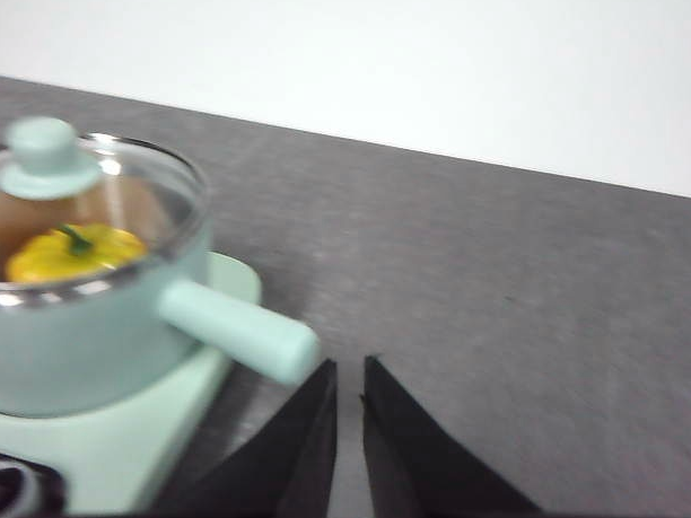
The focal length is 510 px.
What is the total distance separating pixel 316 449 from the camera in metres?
0.09

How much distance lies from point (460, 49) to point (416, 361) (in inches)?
16.96

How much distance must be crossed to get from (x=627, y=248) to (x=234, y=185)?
1.482 feet

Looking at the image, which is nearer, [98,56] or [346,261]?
[346,261]

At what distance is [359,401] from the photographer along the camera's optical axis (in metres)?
0.37

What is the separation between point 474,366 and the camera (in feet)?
1.34

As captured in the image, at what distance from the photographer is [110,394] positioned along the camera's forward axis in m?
0.28

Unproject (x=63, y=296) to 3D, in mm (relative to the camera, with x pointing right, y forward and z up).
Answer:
(-127, 232, -17)

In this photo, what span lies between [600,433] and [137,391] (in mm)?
314

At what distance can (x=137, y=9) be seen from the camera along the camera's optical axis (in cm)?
70.8

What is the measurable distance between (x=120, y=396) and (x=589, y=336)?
1.229 feet

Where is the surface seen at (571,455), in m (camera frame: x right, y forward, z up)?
(0.155, 0.351, -0.135)

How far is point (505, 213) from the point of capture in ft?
1.98

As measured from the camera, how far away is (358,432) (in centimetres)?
35.0

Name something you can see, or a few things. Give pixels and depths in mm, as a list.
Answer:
- grey worktop (521, 324): 452 mm

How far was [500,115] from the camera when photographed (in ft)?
2.23

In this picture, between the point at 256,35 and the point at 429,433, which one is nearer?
the point at 429,433

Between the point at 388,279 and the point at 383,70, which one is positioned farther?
the point at 383,70
